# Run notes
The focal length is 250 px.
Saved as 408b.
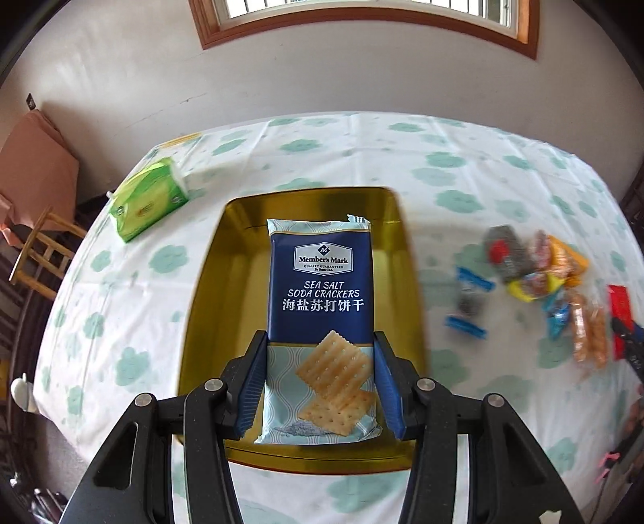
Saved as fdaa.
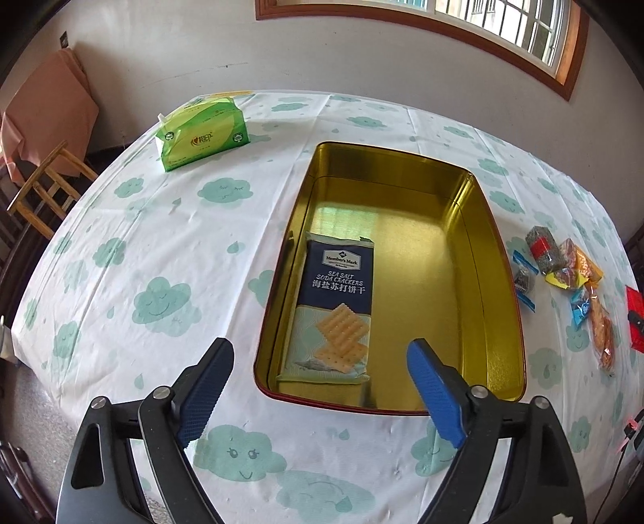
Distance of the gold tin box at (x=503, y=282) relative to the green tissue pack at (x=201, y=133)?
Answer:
0.385 meters
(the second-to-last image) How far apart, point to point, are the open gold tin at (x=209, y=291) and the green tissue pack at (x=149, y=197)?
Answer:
0.218 meters
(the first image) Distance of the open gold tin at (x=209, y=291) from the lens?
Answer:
0.208 meters
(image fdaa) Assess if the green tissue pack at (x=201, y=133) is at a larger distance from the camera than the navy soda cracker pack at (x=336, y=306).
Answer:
Yes
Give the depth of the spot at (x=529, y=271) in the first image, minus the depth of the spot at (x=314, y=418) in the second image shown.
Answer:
0.040 meters
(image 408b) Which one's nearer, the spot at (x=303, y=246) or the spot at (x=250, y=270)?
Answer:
The spot at (x=303, y=246)
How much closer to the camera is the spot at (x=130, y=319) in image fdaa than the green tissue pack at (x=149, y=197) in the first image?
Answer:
0.114 meters
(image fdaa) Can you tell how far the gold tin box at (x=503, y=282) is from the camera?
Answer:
0.161 meters
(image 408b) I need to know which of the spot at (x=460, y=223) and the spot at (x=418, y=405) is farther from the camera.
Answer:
The spot at (x=460, y=223)
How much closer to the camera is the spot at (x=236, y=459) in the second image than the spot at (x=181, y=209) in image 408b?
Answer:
0.199 meters
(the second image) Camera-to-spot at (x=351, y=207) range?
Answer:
0.251 meters
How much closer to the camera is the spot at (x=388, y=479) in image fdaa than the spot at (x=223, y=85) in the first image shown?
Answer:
0.742 meters
